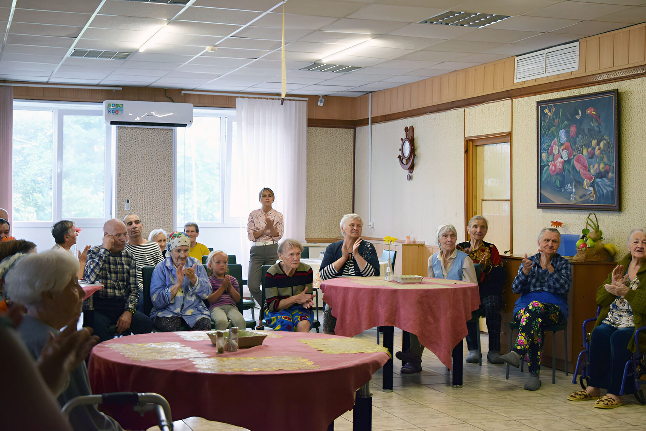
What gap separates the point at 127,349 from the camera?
2.94 m

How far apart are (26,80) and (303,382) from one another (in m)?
7.89

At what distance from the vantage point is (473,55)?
711cm

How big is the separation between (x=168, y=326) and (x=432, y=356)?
2.62 m

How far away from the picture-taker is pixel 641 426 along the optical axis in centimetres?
409

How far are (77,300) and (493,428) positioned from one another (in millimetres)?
2893

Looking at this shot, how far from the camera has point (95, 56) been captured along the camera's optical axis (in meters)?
7.33

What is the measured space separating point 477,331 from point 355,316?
1571 mm

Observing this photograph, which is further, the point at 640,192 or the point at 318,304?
the point at 318,304

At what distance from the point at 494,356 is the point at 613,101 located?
8.34 feet

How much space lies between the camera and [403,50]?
6.93m

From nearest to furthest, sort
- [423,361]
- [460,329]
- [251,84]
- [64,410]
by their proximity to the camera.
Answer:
[64,410] → [460,329] → [423,361] → [251,84]

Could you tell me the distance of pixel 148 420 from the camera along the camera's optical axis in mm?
2891

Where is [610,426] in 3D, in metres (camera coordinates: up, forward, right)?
(-1.34, 4.12, 1.82)

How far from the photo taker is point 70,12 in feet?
18.2

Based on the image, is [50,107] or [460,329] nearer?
[460,329]

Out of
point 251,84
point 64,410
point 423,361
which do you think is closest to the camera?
point 64,410

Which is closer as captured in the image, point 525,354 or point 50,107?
point 525,354

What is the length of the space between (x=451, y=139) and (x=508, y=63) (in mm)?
1326

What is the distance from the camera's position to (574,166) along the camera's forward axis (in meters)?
6.24

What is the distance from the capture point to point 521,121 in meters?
6.99

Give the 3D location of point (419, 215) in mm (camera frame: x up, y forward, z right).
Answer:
(-3, 8805, 1309)

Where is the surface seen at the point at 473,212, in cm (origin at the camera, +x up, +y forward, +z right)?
(4, 789, 183)
